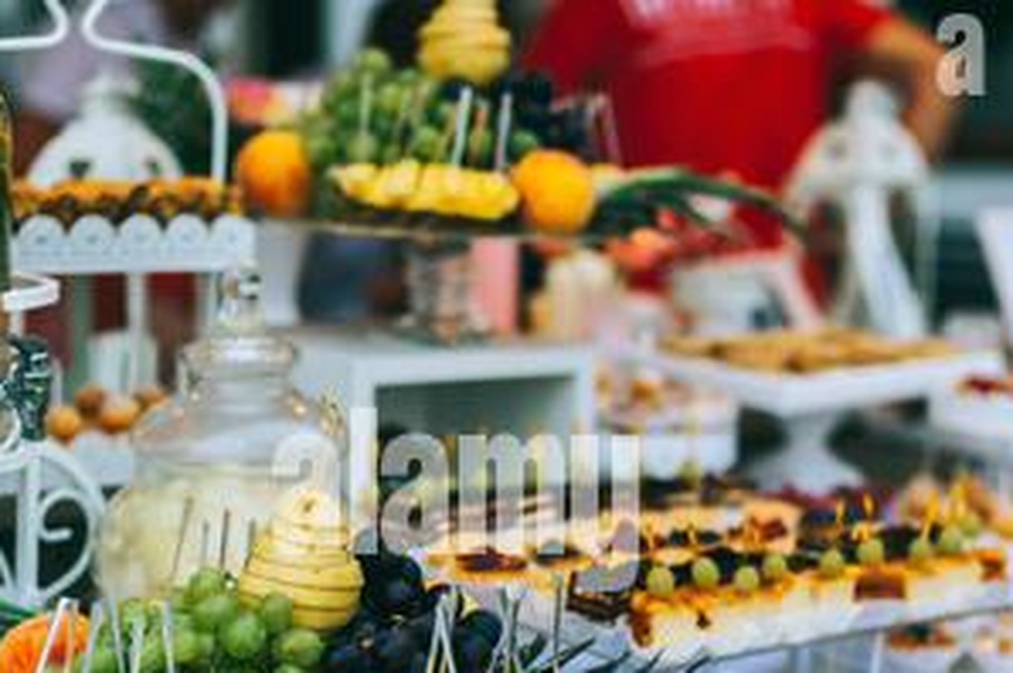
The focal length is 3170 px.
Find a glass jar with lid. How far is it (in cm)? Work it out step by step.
Position in the image: (219, 457)
Endpoints: (137, 596), (283, 341)
Size in the image = √((283 − 137)² + (596 − 341)²) = 294 px
Physical size ≈ 20.9 cm
Distance = focal length × physical size ÷ size in the image = 3170 × 20.9 ÷ 294 = 225.4 cm
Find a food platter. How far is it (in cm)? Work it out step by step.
Position in the image: (827, 385)
Endpoints: (647, 365), (1001, 365)
Size in the image = 1001 − 647 = 354 px
Physical size ≈ 32.6 cm
Distance = focal length × physical size ÷ size in the image = 3170 × 32.6 ÷ 354 = 291.9 cm
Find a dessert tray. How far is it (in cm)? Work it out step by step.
Position in the image: (732, 576)
Endpoints: (440, 576), (1004, 576)
Size in the image = 1004 − 440 = 564 px
Physical size ≈ 39.8 cm
Distance = focal length × physical size ÷ size in the image = 3170 × 39.8 ÷ 564 = 223.7 cm
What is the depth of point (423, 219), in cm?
255.9
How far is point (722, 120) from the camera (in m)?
3.642
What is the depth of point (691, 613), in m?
2.174
